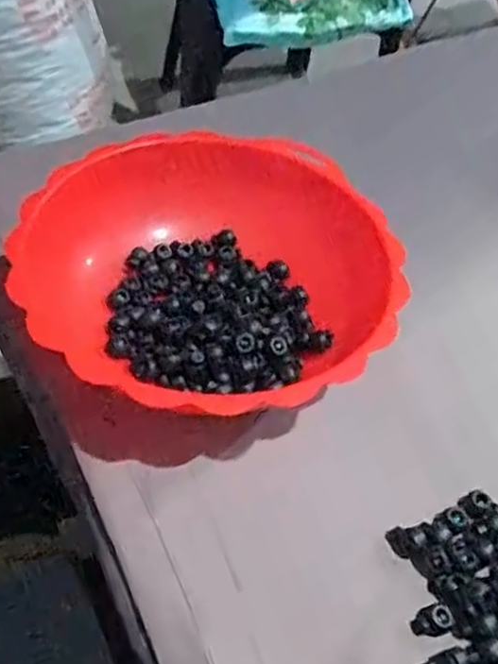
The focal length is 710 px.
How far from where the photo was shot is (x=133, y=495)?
16.28 inches

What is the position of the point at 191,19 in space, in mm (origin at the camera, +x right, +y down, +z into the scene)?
(-123, -651, 1475)

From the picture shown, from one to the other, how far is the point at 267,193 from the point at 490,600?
0.302 m

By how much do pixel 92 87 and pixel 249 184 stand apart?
0.915 meters

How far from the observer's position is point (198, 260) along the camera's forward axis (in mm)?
531

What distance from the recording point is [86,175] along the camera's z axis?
0.478 m

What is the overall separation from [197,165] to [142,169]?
0.040 metres

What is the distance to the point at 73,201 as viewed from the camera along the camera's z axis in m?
0.472

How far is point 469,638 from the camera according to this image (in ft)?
1.214

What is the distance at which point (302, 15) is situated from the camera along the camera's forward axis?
1322mm

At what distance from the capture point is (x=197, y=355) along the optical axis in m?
0.445

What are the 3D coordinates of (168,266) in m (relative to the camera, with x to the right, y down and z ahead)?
(-0.060, -0.048, 0.523)

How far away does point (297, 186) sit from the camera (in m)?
0.517

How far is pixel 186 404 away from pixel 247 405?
0.033m

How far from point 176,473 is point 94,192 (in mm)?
199

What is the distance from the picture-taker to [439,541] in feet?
1.324

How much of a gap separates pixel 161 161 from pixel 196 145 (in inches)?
1.13

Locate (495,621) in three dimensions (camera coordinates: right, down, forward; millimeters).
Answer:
(128, 151, 376)
